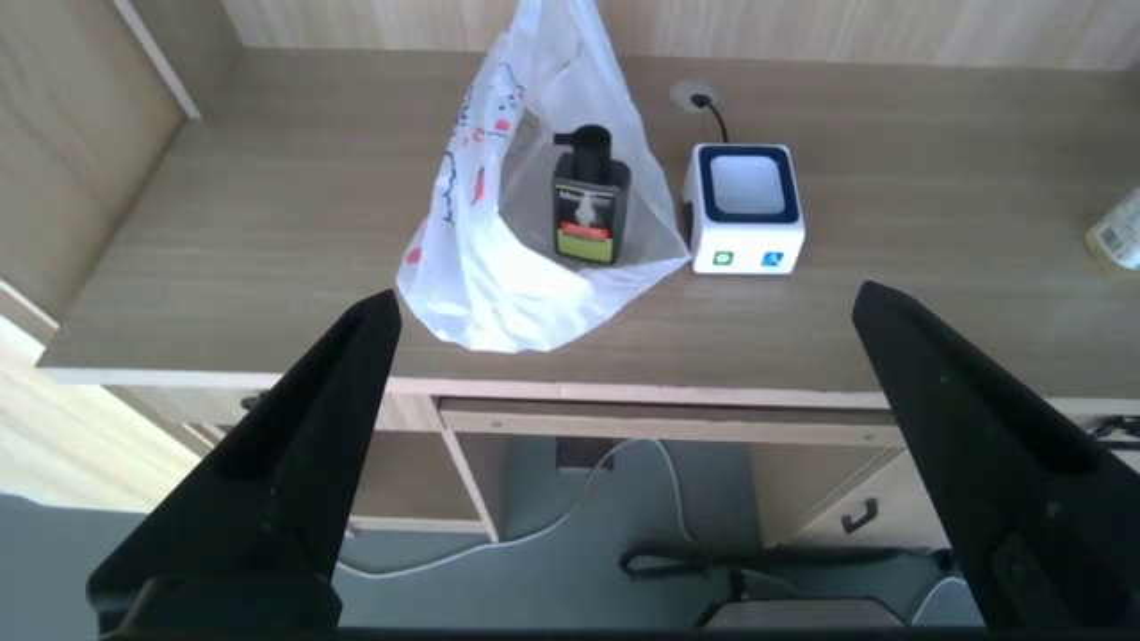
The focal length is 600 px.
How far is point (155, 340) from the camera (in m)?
0.508
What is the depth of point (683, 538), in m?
1.094
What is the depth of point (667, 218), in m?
0.530
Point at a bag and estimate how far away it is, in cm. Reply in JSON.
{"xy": [481, 267], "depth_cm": 43.4}
